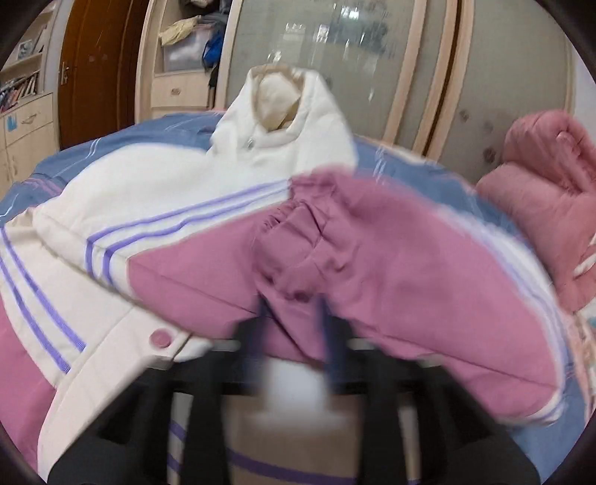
For this image, is the camera closer to the surface at (167, 399) or not, when compared with the surface at (225, 309)?
Yes
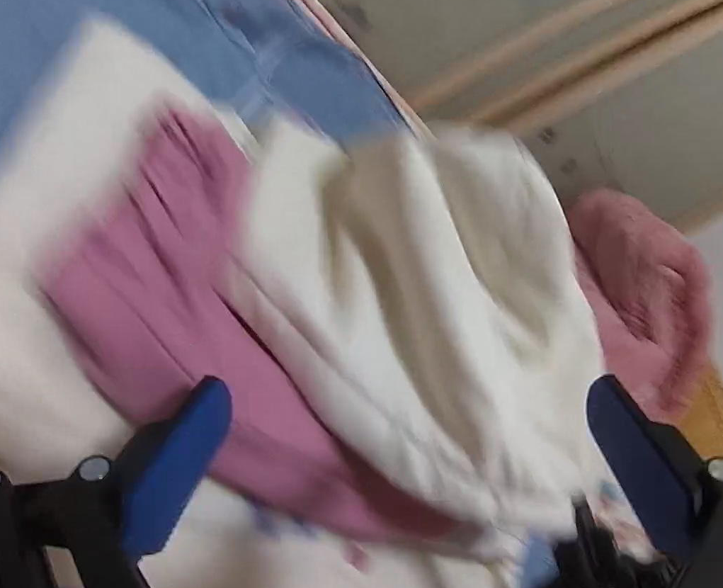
For this image, is the camera closer to the surface at (700, 429) or not, when compared with the surface at (637, 14)?
No
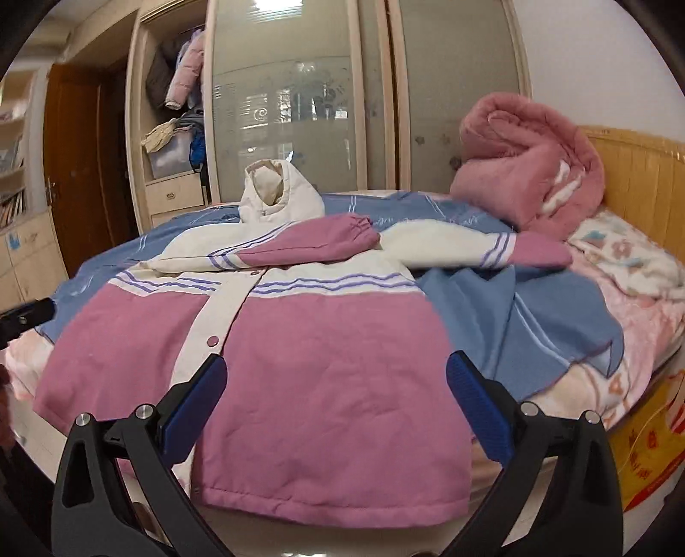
For this image, is the camera closer to the surface at (348, 109) or not, when compared with the surface at (299, 228)?
No
